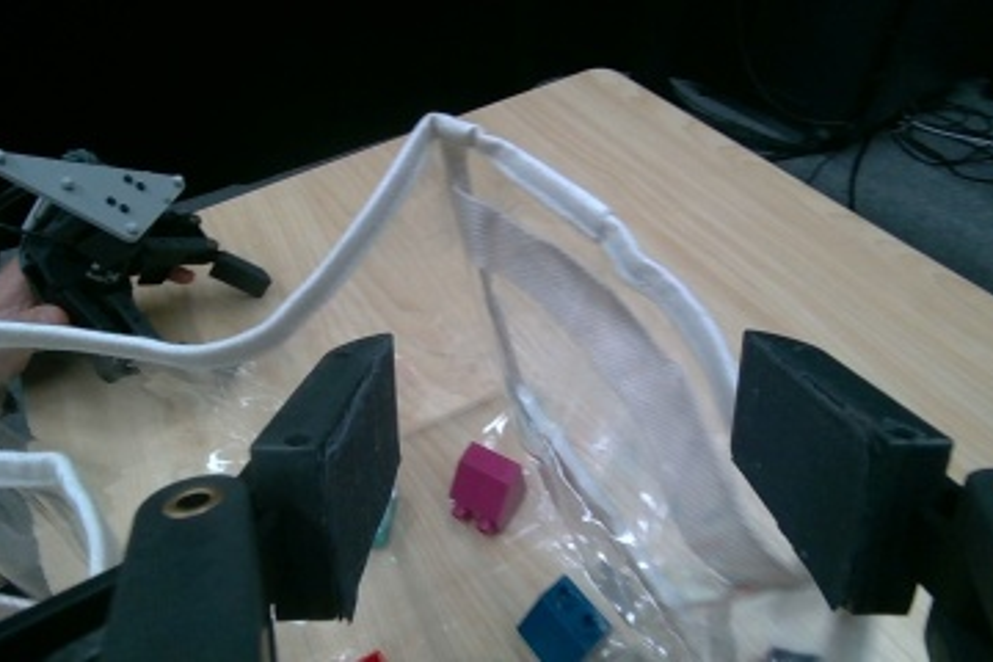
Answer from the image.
In image coordinates, must the magenta block at (484, 486) move up or down to reach the blue block at (561, 619)?
Answer: down
Is the magenta block at (484, 486) thinner than 2.6 centimeters in width?
Answer: No
